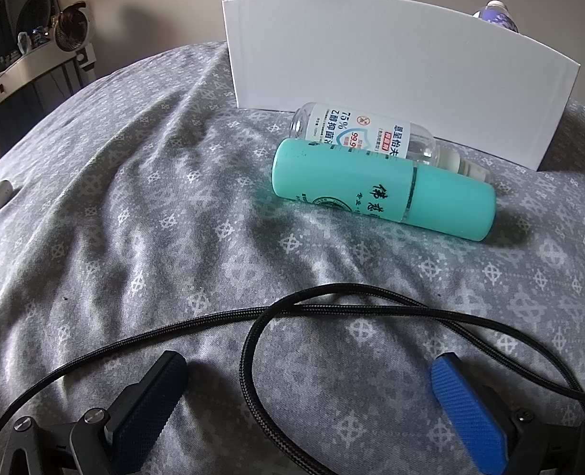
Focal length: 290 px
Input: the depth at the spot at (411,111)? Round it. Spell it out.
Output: Nineteen centimetres.
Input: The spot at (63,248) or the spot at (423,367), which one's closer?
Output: The spot at (423,367).
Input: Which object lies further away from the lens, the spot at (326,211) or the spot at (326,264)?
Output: The spot at (326,211).
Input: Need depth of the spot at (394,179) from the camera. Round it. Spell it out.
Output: Thirteen centimetres.
